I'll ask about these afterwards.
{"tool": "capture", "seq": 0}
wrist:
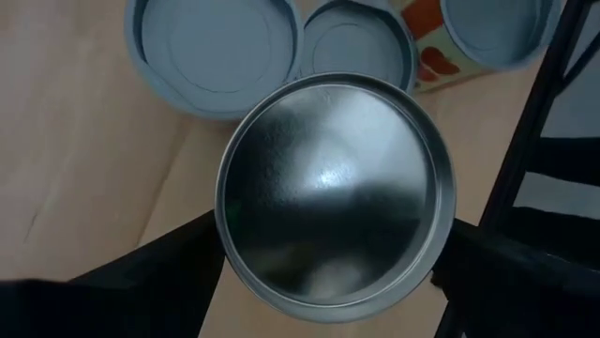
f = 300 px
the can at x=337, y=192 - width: 6.6 cm
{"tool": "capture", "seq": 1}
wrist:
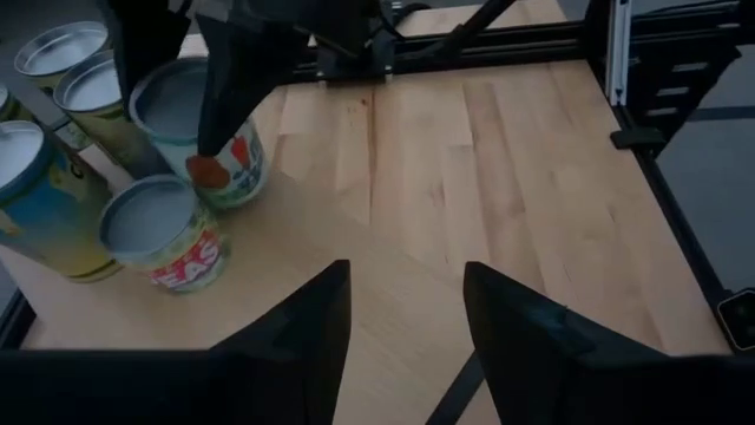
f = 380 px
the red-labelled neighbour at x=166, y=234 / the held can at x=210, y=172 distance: 4.5 cm
